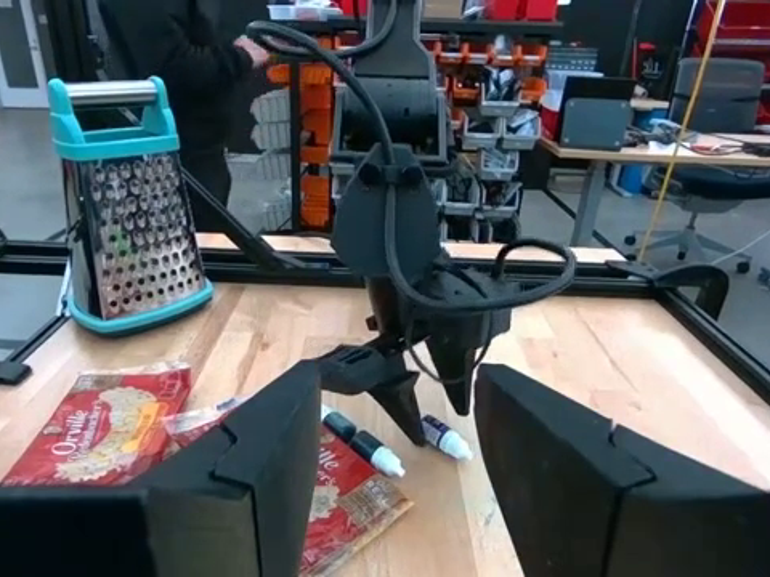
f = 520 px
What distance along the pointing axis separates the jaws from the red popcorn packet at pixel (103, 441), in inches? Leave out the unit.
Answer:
9.4
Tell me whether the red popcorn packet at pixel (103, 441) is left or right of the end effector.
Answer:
left
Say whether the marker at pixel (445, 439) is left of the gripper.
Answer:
No
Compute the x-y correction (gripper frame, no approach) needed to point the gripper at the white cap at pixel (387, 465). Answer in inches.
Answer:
right 0.8, down 7.8
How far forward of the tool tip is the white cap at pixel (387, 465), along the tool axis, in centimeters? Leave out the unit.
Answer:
22.0
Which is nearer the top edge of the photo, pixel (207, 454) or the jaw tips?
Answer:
The jaw tips
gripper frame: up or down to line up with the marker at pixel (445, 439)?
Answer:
down
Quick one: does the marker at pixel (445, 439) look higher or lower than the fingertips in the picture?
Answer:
Lower
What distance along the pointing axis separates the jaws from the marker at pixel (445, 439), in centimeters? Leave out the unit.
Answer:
25.3
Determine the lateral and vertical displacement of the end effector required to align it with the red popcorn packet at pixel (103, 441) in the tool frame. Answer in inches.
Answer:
left 7.9, down 7.6
